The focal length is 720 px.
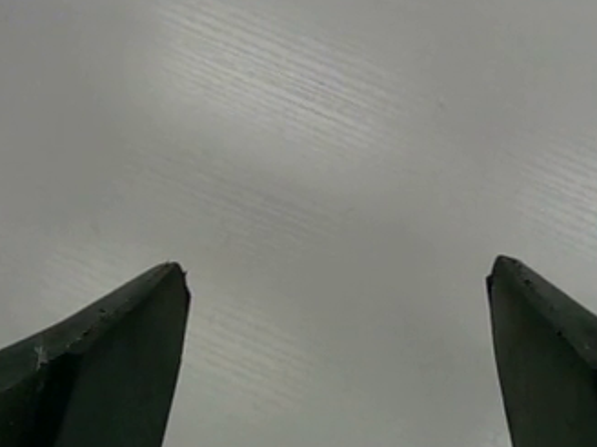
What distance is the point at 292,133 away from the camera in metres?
0.350

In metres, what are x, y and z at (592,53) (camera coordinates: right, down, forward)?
(0.135, -0.078, 0.316)

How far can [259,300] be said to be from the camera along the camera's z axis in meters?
0.356

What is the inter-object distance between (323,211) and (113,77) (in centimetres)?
12.7

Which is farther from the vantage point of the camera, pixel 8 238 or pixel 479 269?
pixel 8 238

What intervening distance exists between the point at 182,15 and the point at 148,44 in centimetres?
2.3

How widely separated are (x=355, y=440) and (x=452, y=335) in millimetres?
69

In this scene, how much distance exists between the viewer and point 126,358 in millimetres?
116

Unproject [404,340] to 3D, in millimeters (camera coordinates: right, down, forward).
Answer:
(51, 55, 340)

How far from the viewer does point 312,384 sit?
351 millimetres

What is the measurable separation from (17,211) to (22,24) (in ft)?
0.318

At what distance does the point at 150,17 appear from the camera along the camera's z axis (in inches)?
14.33

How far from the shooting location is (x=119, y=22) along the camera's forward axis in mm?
368

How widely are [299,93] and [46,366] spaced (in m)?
0.269

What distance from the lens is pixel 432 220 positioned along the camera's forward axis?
0.336m

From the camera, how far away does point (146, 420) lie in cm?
12.7

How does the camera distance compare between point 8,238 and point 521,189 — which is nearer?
point 521,189

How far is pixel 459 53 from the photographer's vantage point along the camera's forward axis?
331mm

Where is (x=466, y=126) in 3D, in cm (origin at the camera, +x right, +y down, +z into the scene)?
(7.9, -4.6, 33.1)

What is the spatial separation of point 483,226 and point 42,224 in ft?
0.727
